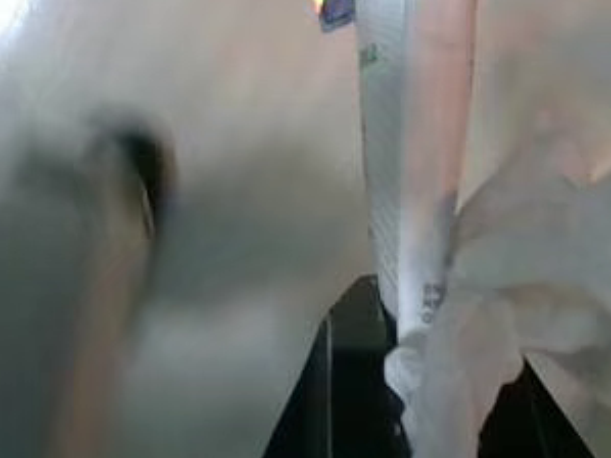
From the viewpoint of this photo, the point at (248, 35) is 24.1in away.
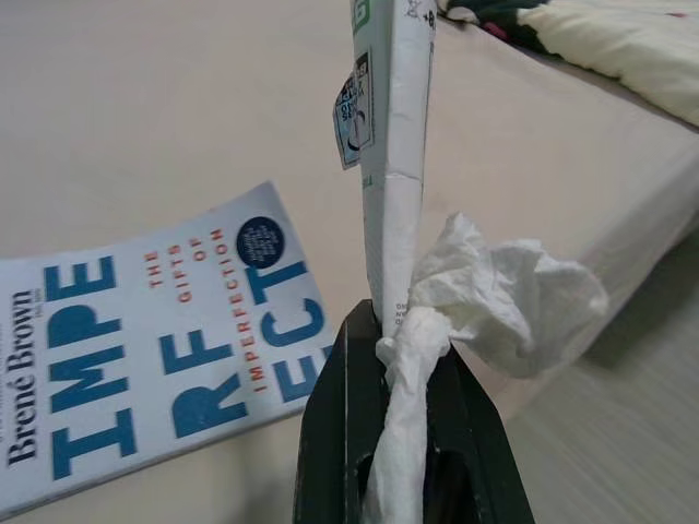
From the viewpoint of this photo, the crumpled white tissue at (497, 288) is 3.3in away.
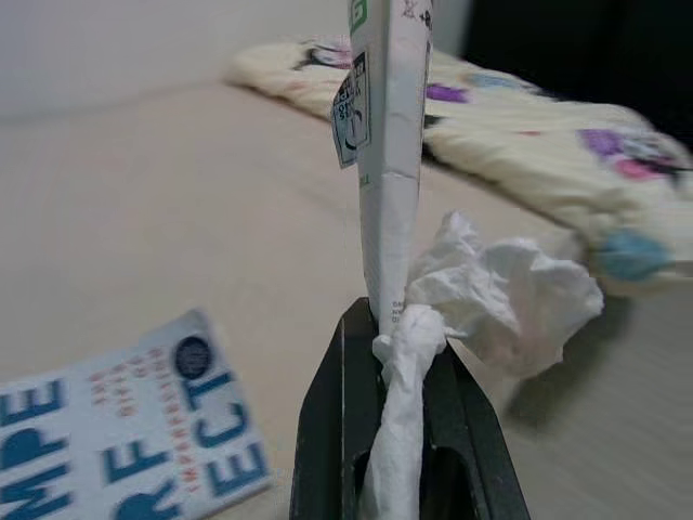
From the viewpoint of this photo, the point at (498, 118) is 34.7in away.
